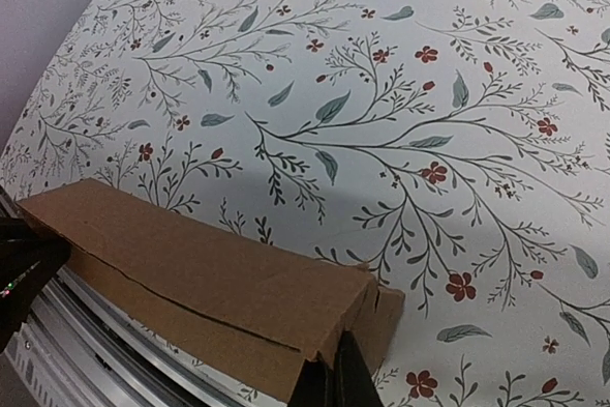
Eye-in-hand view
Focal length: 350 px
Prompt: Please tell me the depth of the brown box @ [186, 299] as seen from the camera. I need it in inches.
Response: Around 4.3 inches.

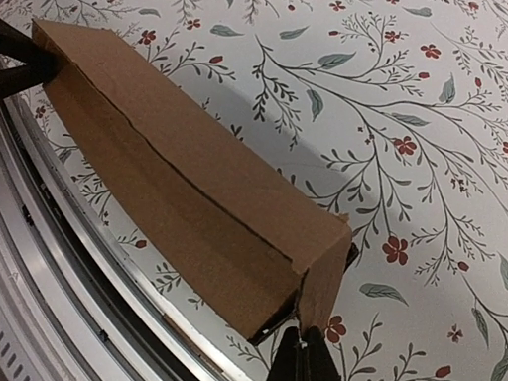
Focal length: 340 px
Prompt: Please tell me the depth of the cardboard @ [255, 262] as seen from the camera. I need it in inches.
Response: Around 4.8 inches.

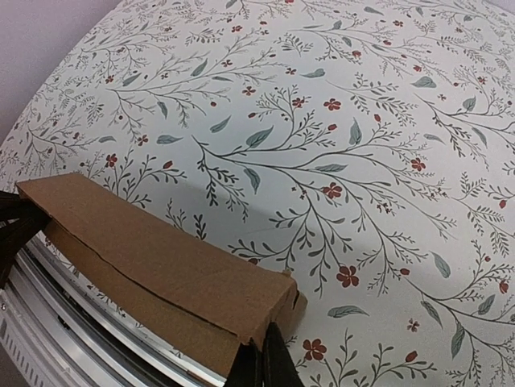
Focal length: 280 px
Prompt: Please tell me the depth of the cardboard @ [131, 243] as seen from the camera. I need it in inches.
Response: Around 5.1 inches.

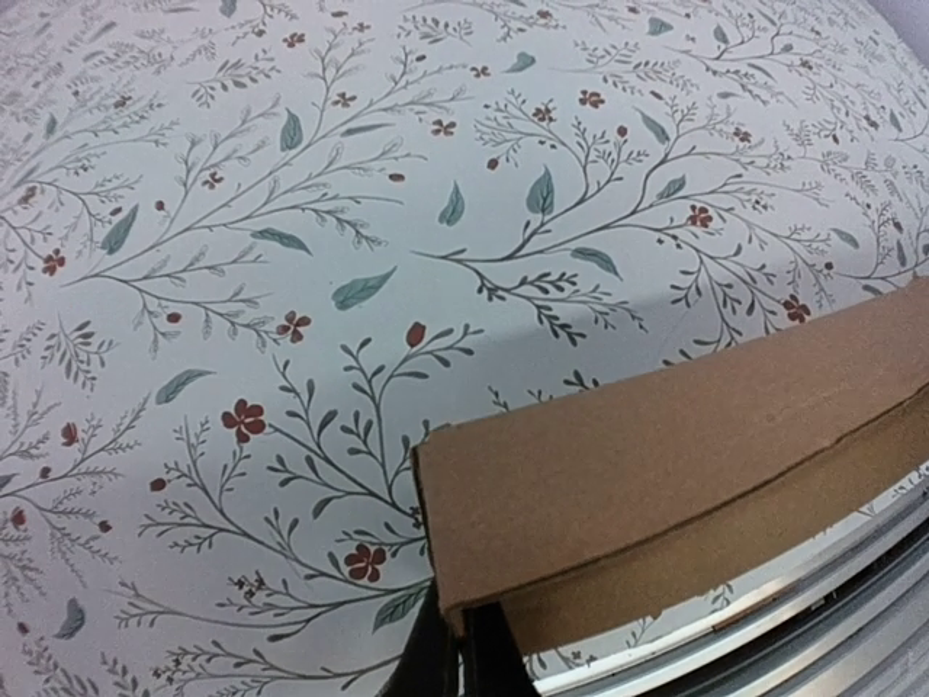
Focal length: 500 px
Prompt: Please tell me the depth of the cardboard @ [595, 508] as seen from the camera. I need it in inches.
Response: Around 3.2 inches.

